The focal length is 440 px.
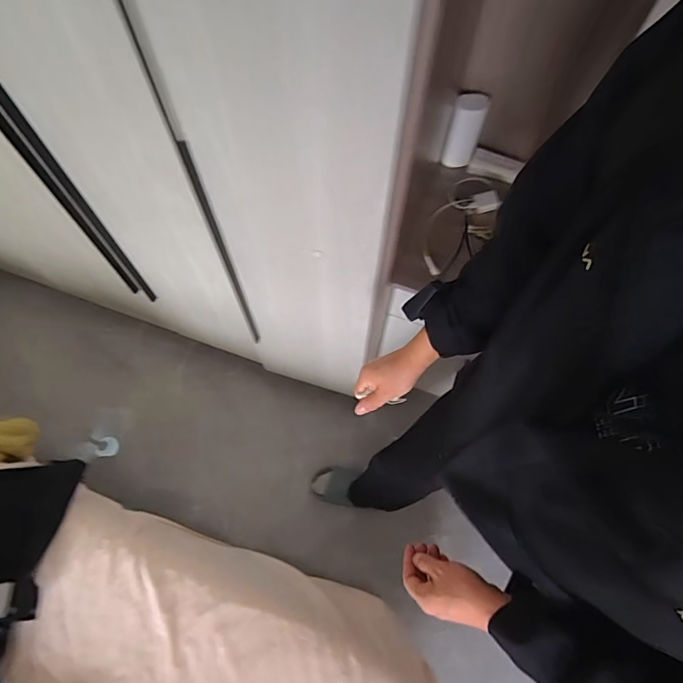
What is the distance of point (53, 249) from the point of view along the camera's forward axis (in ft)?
4.290

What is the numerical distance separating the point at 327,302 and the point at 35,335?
4.032 feet

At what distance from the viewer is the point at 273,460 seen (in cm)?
159.1

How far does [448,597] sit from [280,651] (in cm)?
56.3

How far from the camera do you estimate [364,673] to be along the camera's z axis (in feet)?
2.958

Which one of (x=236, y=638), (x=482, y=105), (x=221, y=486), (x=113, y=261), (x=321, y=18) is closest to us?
(x=321, y=18)

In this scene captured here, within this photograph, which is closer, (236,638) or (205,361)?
(236,638)

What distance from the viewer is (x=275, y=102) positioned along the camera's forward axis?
2.055 ft

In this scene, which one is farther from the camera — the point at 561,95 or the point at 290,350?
the point at 290,350

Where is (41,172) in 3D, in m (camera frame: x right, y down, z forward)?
(-0.621, -0.350, 0.913)

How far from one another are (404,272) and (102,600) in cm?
98.0

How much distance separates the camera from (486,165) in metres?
1.145

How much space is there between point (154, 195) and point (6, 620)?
87.2cm

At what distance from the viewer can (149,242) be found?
101.8cm

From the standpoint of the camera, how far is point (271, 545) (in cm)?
149.6

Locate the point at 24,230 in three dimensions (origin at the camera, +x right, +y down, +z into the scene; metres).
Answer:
(-0.909, -0.317, 1.263)

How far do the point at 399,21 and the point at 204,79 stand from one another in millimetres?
263

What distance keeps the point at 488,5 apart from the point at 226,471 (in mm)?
1531

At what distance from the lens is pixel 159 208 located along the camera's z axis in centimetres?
88.8

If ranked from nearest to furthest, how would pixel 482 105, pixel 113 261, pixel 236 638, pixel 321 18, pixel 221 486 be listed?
1. pixel 321 18
2. pixel 236 638
3. pixel 482 105
4. pixel 113 261
5. pixel 221 486

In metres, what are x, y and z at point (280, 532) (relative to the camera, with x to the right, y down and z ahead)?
(-0.211, 0.655, 1.511)

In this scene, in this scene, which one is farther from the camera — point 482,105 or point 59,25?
point 482,105

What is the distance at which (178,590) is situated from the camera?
0.963 meters
